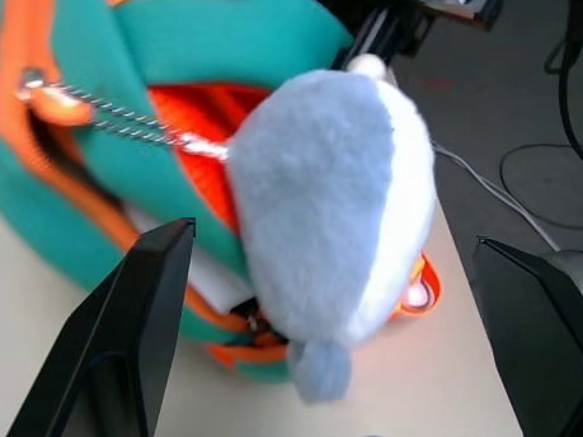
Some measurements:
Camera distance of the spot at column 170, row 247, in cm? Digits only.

10.5

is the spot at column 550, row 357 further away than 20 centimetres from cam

no

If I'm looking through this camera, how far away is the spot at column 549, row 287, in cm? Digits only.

9.5

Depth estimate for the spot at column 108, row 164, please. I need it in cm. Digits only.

14.9

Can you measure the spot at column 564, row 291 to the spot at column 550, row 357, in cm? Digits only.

1.3

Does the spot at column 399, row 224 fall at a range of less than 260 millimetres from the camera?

yes

